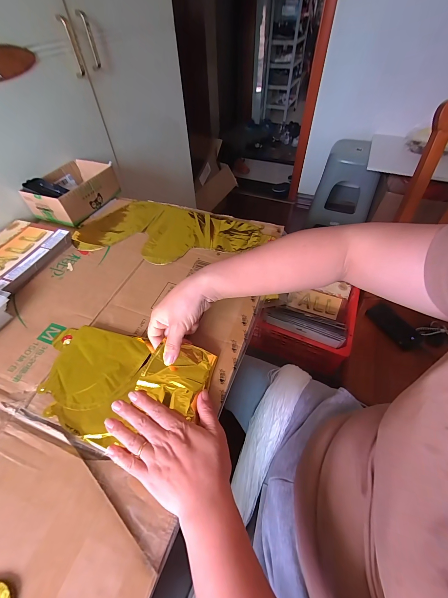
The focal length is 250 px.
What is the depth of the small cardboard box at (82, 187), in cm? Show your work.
Opposite edges: (34, 216), (114, 170)
Actual span ≈ 22.7 cm
Span in the image = √((114 − 34)² + (216 − 170)²) = 92 px
Distance from the camera = focal length × actual span / span in the image = 250 × 22.7 / 92 = 61.7 cm
